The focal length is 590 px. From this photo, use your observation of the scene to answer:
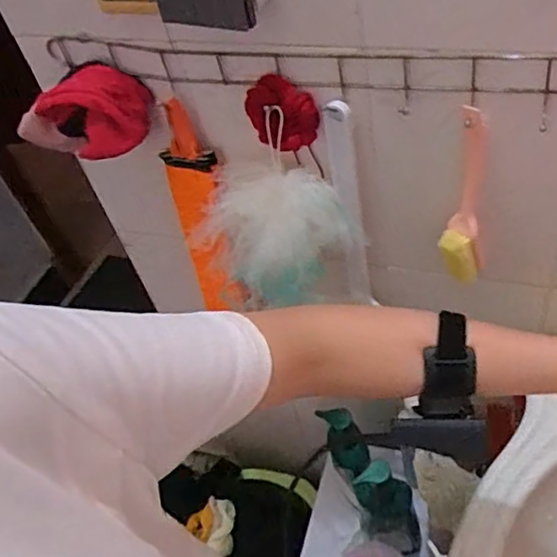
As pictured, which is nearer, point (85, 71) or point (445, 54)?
point (445, 54)

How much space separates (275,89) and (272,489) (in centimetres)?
94.4

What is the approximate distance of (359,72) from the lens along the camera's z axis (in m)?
0.53

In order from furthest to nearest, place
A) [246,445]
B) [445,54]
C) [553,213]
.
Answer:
[246,445] > [553,213] > [445,54]

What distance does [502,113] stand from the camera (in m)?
0.50

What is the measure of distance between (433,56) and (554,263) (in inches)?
10.83

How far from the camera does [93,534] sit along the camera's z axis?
10.03 inches

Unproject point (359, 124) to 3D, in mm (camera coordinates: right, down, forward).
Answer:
(81, -154, 569)

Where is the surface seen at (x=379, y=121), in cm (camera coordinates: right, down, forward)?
(10.0, -15.5, 56.1)

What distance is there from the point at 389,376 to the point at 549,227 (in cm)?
29.4

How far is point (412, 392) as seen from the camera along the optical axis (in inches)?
16.39

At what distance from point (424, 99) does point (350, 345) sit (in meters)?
0.26

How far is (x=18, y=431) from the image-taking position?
24.0 centimetres

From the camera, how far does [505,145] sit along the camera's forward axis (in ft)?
1.69

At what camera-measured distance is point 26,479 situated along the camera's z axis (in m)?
0.24

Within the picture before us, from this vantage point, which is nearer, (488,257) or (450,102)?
(450,102)

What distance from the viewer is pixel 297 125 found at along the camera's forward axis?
0.58m

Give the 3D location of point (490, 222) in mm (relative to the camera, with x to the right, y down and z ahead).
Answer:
(225, -59, 596)

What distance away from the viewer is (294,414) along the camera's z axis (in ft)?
4.16

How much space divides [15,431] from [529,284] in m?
0.57

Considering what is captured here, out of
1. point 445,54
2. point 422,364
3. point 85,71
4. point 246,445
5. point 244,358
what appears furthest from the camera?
point 246,445

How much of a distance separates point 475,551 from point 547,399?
0.18 meters

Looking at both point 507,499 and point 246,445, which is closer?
point 507,499
